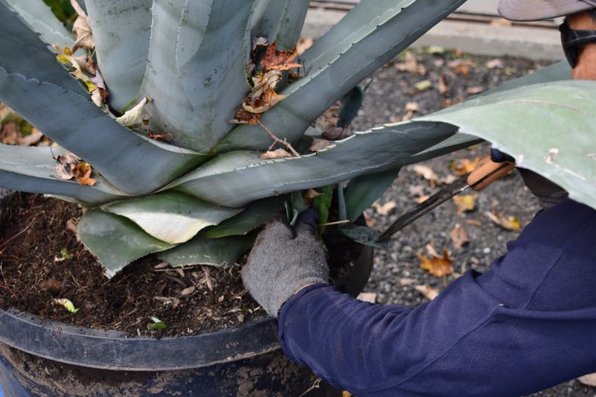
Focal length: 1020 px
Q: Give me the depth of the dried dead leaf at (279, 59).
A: 57 in
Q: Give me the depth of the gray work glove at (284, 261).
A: 57 in
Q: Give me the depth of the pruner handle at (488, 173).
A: 56 in
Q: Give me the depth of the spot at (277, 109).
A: 56 in
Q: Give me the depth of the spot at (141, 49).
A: 56 in
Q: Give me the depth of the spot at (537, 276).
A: 48 in
